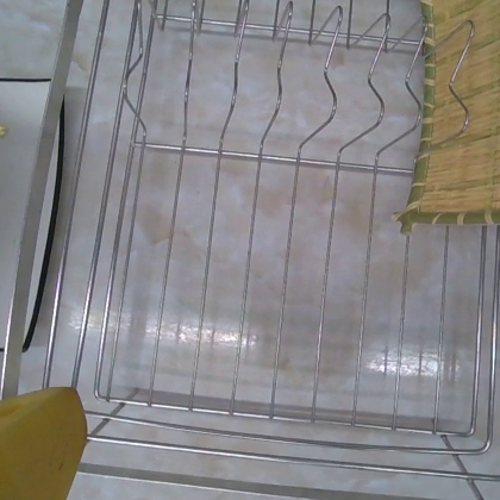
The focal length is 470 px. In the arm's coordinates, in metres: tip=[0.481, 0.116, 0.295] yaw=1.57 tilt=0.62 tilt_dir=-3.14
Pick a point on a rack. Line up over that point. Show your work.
Rack: at (258, 320)
Spot straight below the gripper: (311, 337)
Gap right in the image ≈ -0.041 m
Gap up in the image ≈ 0.012 m
Image right, in the arm's axes = (cos(yaw), sin(yaw)) = (cos(1.57), sin(1.57)) = (0.001, 1.000)
Image up, in the arm's axes = (-sin(yaw), cos(yaw)) = (-1.000, 0.001)
Move = gap right × image right + gap up × image up = -0.041 × (0.001, 1.000) + 0.012 × (-1.000, 0.001) = (-0.012, -0.041) m
New position = tip + move = (0.481, 0.116) + (-0.012, -0.041) = (0.469, 0.075) m
Length of the move = √((-0.012)² + (-0.041)²) = 0.043 m
Lined up before moving (within 0.02 m)? 0.043 ≥ 0.02, so no
